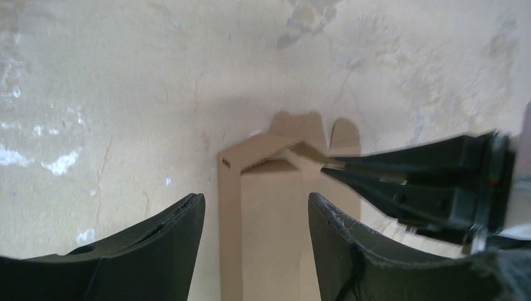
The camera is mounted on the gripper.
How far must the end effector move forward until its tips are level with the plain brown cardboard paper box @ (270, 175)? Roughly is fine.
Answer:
4cm
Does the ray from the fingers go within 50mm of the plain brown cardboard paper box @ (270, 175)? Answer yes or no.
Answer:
yes
